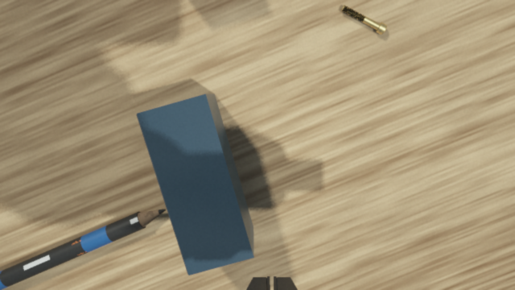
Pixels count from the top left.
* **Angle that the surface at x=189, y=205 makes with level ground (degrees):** 0°
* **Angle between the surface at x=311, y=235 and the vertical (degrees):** 90°
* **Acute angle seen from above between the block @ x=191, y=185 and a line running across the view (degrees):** 74°
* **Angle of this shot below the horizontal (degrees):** 82°
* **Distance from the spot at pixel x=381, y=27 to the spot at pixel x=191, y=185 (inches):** 4.2 inches
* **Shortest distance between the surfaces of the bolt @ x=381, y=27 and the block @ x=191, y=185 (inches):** 2.6 inches
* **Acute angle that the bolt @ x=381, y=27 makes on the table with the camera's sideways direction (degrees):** 27°
